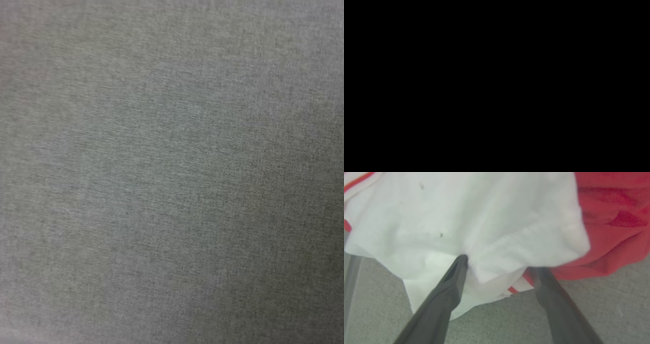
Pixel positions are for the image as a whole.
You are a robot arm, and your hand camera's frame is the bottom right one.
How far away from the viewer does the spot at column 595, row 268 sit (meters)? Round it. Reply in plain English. In this image, the depth of the spot at column 595, row 268 is roughly 0.10 m.
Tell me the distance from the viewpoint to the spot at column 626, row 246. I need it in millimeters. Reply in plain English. The spot at column 626, row 246 has a depth from the camera of 92 mm.
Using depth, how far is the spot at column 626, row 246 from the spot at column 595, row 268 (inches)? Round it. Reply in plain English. The vector from the spot at column 626, row 246 to the spot at column 595, row 268 has a length of 1 in.
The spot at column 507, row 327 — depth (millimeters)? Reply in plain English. The depth of the spot at column 507, row 327 is 125 mm.
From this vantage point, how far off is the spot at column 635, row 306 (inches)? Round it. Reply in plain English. The spot at column 635, row 306 lies at roughly 4 in from the camera.
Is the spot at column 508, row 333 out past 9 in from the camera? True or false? false
